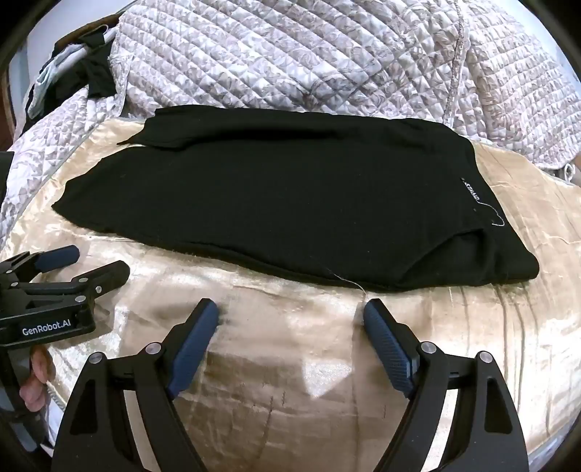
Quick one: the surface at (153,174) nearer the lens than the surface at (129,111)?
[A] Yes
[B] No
A
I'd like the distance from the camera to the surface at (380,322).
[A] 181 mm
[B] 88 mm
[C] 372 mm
B
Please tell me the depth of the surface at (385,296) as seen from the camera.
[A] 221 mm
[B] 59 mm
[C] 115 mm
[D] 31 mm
C
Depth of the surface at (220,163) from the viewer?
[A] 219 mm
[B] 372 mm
A
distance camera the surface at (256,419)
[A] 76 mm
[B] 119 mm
A
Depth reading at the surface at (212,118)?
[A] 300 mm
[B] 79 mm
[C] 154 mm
A
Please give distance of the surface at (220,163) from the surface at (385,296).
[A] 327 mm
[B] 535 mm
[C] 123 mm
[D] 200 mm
D
